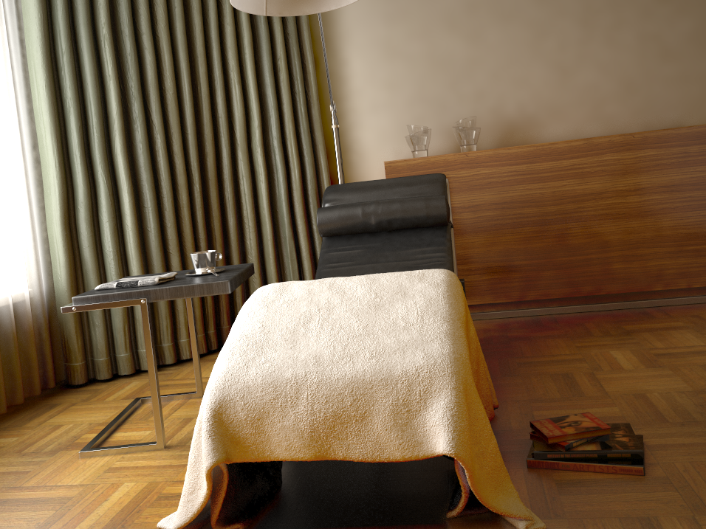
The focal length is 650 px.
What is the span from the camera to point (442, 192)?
2.86 metres

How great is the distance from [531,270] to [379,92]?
4.55 feet

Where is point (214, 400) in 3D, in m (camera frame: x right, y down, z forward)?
(-0.32, 0.31, 1.52)

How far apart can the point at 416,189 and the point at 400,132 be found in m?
1.09

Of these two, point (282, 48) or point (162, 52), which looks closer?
point (162, 52)

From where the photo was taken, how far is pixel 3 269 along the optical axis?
8.75 ft

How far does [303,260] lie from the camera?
368 centimetres

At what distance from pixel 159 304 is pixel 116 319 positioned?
212 millimetres

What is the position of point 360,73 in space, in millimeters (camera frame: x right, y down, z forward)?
(43, -1156, 3865)

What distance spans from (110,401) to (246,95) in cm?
172

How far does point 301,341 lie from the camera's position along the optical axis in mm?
1620

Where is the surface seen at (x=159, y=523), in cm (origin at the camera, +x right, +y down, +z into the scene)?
(-47, 63, 165)

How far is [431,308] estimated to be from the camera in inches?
64.9

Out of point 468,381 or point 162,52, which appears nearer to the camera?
point 468,381

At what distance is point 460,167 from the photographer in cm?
342

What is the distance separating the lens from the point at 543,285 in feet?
11.3

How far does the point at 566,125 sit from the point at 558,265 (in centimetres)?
89

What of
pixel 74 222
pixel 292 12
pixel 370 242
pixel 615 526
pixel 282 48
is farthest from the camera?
pixel 282 48

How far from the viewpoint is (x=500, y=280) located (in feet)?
11.4

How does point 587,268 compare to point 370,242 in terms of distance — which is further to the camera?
point 587,268

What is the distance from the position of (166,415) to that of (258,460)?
113cm

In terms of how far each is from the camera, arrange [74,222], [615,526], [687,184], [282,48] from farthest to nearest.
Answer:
1. [282,48]
2. [687,184]
3. [74,222]
4. [615,526]

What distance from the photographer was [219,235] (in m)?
3.44
